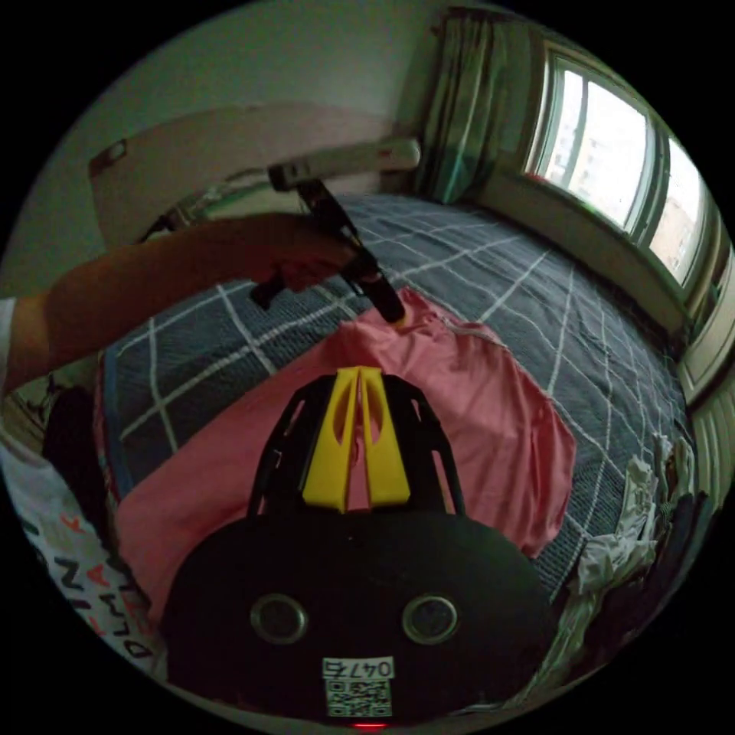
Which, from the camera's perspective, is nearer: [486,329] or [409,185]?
[486,329]

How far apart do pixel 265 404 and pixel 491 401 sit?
299 mm

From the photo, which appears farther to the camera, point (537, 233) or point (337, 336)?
point (537, 233)

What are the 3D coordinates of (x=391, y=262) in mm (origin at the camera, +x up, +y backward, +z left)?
(271, -485, -58)

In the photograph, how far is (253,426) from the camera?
0.224 m

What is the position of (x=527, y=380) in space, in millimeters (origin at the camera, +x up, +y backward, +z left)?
(-13, -291, -259)

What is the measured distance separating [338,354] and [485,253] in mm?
706

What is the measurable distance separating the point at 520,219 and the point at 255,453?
1.913 meters

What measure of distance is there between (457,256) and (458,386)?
1.644 ft

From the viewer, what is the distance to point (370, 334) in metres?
0.309

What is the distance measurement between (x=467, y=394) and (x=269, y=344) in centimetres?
29.1

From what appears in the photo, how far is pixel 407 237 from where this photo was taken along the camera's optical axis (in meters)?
0.619

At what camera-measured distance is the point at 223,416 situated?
0.736 feet

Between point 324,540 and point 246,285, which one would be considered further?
point 246,285

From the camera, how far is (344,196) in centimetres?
101.1

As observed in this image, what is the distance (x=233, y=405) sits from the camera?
0.235 m

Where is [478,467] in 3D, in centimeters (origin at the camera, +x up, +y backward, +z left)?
(-11.1, -21.9, -13.1)

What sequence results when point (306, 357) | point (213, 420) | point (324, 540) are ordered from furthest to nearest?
1. point (306, 357)
2. point (213, 420)
3. point (324, 540)

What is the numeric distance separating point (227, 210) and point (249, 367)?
649 millimetres

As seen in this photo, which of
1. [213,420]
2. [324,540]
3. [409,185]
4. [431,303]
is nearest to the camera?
[324,540]

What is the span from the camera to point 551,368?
34.7 centimetres

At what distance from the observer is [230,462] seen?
197 mm

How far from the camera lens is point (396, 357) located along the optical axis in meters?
0.290
